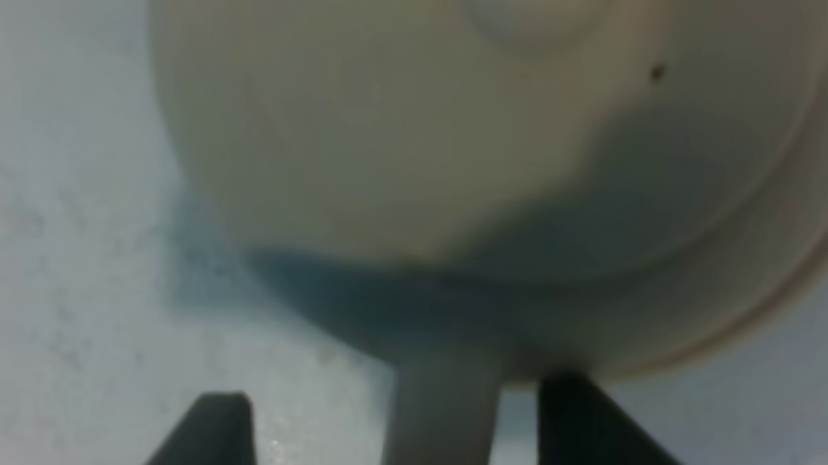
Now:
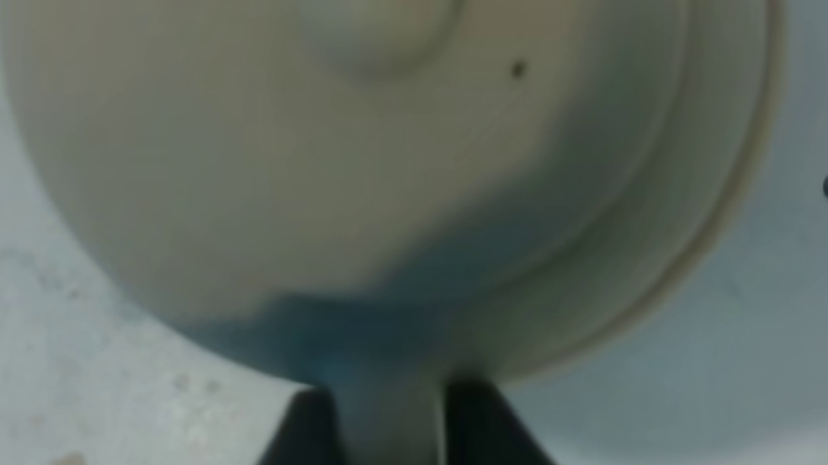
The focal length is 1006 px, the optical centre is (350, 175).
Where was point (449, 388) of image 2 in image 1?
on the gripper
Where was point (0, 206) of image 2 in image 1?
[148, 186]
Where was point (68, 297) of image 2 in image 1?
[212, 275]
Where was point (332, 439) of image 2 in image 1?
on the gripper
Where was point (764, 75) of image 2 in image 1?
out of view
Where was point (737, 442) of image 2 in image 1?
out of view
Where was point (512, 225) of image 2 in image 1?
[661, 200]
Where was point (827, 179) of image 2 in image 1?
out of view
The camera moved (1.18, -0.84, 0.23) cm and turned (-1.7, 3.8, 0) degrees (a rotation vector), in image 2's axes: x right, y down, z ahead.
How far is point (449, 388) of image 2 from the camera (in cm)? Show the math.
Match in image 1: it moves with the camera, so can't triangulate
Depth by eye ≈ 11.2 cm
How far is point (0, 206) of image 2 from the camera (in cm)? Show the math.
Match in image 1: (148, 186)
Lens distortion: small
With the camera's turn undone = (148, 186) rotated by (1.7, -3.8, 0) degrees = (78, 156)
Parallax in x = 78 - 0 = 78 px
Pixels from centre = 78 - 350 = -272 px
Depth = (focal length × move right - pixels from centre × move ahead) / parallax = (1006 × 1.18 - (-272) × 0.23) / 78 = (1187.08 - (-62.56)) / 78 = 1249.64 / 78 = 16.0 cm
